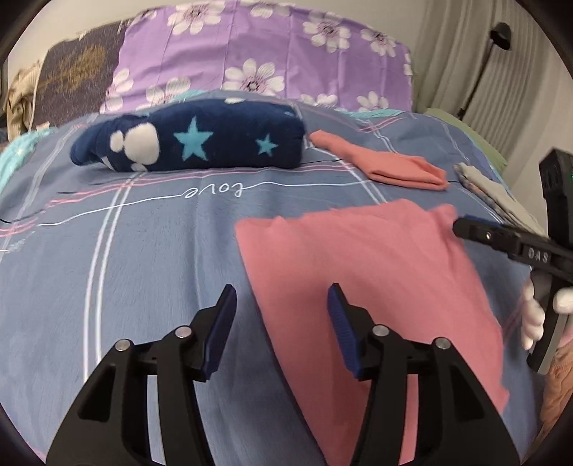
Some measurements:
Question: Looking at this photo, what's the depth of point column 228, row 258, in inches? Digits only.
Answer: 6.5

Question: Could you estimate how far point column 357, row 340 is from the camera, in inches? Digits only.
Answer: 2.9

Question: how far between point column 228, row 258 and point column 393, row 200
Measure in inches. Digits only.
Answer: 8.4

Question: Does point column 388, row 289 or point column 393, row 200 sit farther from the camera?
Answer: point column 393, row 200

Question: Can you tell me which is farther away, point column 457, row 134 or point column 130, row 159?
Answer: point column 457, row 134

Question: How far from the camera would you say point column 272, row 106 is, in inches? Digits only.
Answer: 10.4

